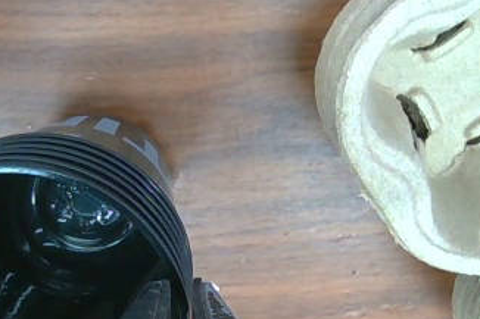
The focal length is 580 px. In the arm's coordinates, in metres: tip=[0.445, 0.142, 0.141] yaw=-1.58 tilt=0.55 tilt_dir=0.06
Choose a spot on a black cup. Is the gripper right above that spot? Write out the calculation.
Black cup: at (22, 250)
Spot straight below the gripper: (178, 288)
Gap right in the image ≈ -0.061 m
Gap up in the image ≈ -0.015 m (as if seen from straight overhead; perspective puts the point's pixel above the landing spot)
Image right, in the arm's axes = (cos(yaw), sin(yaw)) = (cos(-1.58), sin(-1.58)) = (-0.009, -1.000)
Image up, in the arm's axes = (-sin(yaw), cos(yaw)) = (1.000, -0.009)
Move = gap right * image right + gap up * image up = -0.061 * (-0.009, -1.000) + (-0.015) * (1.000, -0.009) = (-0.014, 0.061) m
Target = tip + move = (0.445, 0.142) + (-0.014, 0.061) = (0.431, 0.203) m
Length of the move = sqrt((-0.014)^2 + 0.061^2) = 0.063 m
Lined up (within 0.02 m)? 0.063 >= 0.02, so no
